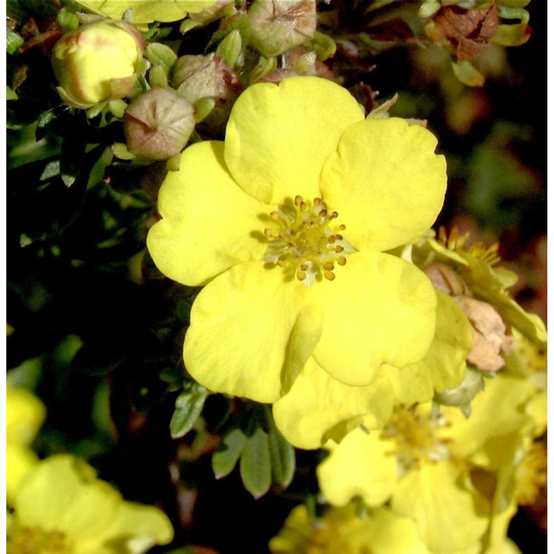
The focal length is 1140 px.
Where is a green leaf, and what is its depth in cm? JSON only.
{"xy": [256, 464], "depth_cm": 13.1}
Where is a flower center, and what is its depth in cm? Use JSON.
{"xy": [307, 240], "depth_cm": 10.7}
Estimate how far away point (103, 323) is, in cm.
13.0
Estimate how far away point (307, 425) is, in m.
0.111
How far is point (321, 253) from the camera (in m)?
0.108
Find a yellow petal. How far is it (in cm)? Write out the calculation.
Pixel: (204, 220)
Edges: (199, 284), (213, 141)
Apparent size = √((213 − 199)² + (284 − 141)²) = 144 px
Real size ≈ 1.3 cm
Depth = focal length × real size ÷ apparent size = 1140 × 1.3 ÷ 144 = 10.3 cm
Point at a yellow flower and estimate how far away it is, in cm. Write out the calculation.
Pixel: (300, 241)
Edges: (264, 400), (335, 86)
Apparent size = √((335 − 264)² + (400 − 86)²) = 322 px
Real size ≈ 2.9 cm
Depth = focal length × real size ÷ apparent size = 1140 × 2.9 ÷ 322 = 10.3 cm
